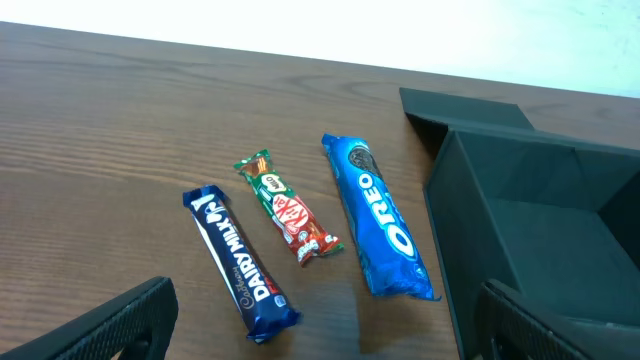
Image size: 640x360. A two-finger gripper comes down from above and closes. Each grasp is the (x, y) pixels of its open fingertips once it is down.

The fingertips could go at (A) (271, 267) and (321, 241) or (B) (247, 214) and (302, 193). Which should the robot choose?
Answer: B

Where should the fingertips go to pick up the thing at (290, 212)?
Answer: [[242, 220], [318, 201]]

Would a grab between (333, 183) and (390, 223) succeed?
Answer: No

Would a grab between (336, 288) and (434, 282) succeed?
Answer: No

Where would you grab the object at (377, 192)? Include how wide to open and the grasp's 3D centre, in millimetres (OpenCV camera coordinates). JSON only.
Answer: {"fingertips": [[327, 207], [412, 231]], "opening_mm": 79, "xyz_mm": [43, 36, 297]}

